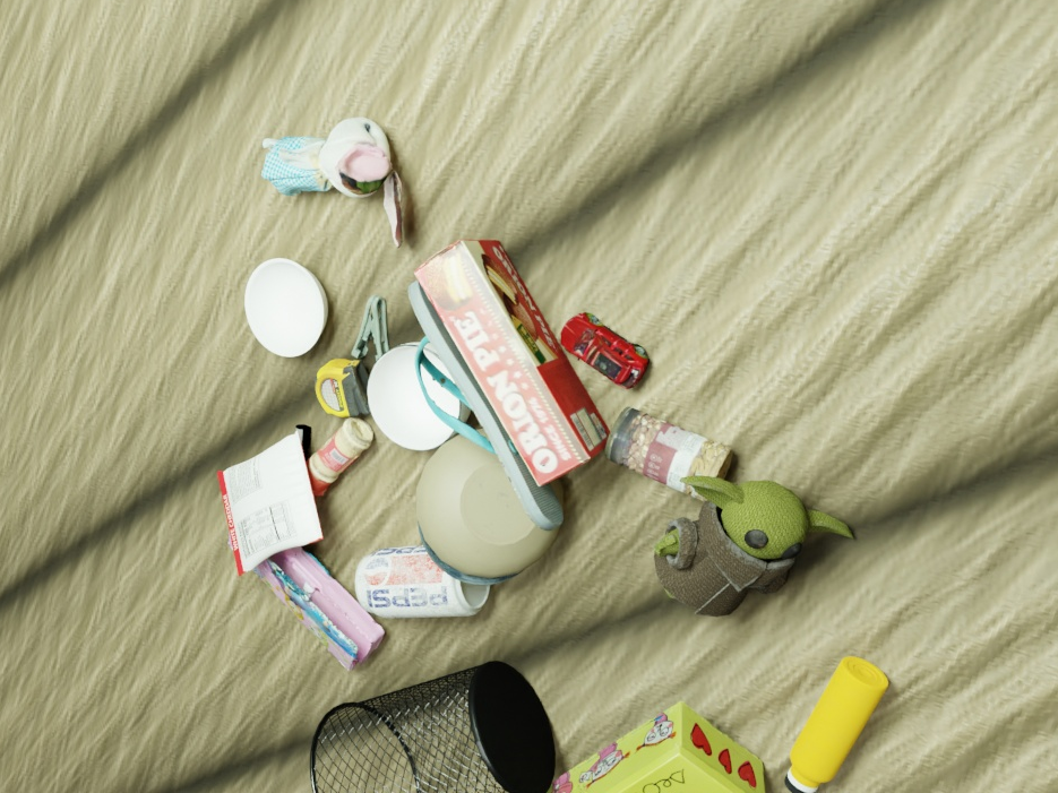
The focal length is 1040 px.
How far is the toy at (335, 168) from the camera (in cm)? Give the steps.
Endpoints: (262, 143), (405, 209)
Physical size: about 16.6 cm
Size in pixels = sqrt((405 - 262)^2 + (209 - 143)^2) = 157 px
Depth = focal length * physical size / size in pixels = 1040 * 16.6 / 157 = 110.0 cm
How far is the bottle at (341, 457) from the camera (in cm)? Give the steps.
Endpoints: (369, 424), (311, 484)
Physical size: about 9.6 cm
Size in pixels = sqrt((369 - 311)^2 + (484 - 424)^2) = 83 px
Depth = focal length * physical size / size in pixels = 1040 * 9.6 / 83 = 120.3 cm
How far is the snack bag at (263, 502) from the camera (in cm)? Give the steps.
Endpoints: (300, 430), (240, 574)
Physical size: about 18.1 cm
Size in pixels = sqrt((300 - 240)^2 + (574 - 430)^2) = 156 px
Depth = focal length * physical size / size in pixels = 1040 * 18.1 / 156 = 120.7 cm
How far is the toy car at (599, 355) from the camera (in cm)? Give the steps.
Endpoints: (565, 323), (644, 376)
Physical size: about 9.2 cm
Size in pixels = sqrt((644 - 565)^2 + (376 - 323)^2) = 95 px
Depth = focal length * physical size / size in pixels = 1040 * 9.2 / 95 = 100.7 cm
